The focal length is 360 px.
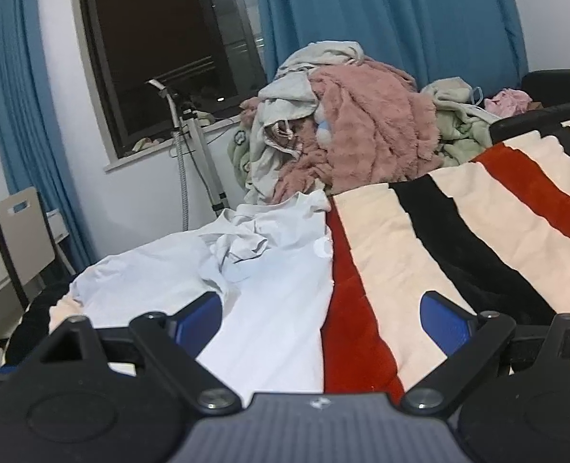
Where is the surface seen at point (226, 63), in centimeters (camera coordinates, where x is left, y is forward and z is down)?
(33.9, 176.5, -90.9)

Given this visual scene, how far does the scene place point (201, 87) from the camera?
1.812 meters

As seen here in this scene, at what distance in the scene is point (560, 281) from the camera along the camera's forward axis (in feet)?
1.032

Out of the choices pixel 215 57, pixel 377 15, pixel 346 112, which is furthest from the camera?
pixel 215 57

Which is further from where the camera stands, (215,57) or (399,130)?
(215,57)

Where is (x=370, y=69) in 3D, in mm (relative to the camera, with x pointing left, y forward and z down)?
(-313, 1215, -612)

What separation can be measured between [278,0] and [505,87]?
51.26 inches

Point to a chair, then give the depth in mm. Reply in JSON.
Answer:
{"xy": [21, 245], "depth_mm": 1192}

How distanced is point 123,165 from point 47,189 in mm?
509

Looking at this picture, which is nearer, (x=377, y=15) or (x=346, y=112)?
(x=346, y=112)

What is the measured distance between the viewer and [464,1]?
139.1cm

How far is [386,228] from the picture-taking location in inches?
22.25

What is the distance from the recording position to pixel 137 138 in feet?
6.110

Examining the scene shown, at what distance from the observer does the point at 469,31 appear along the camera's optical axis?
1454mm

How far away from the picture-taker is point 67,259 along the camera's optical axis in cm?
179.6

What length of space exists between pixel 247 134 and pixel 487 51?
1.342 m

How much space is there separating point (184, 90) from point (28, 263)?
3.984 feet

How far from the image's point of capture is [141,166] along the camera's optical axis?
181.6 centimetres
